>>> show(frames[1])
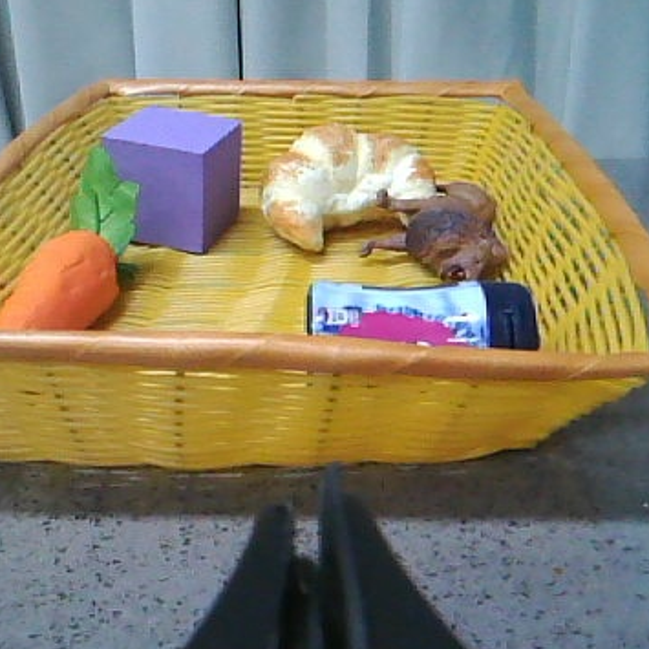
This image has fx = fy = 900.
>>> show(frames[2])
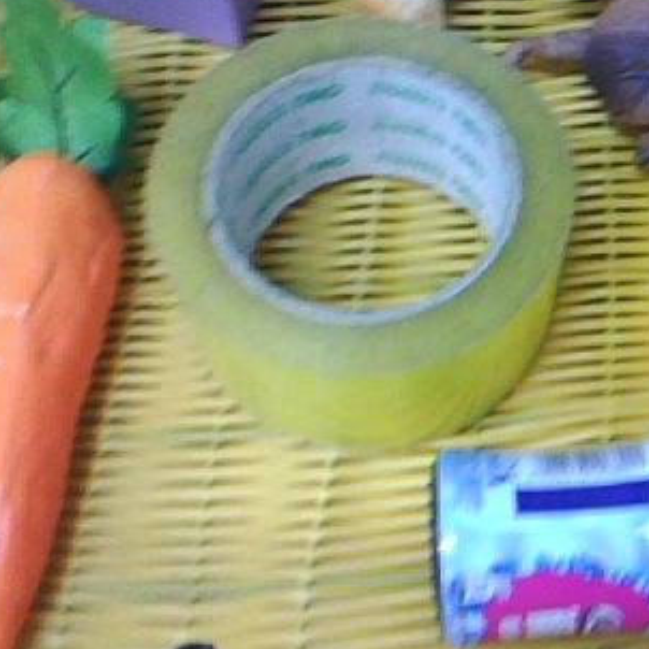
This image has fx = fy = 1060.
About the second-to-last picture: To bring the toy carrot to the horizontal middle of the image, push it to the right.
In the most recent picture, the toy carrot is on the left.
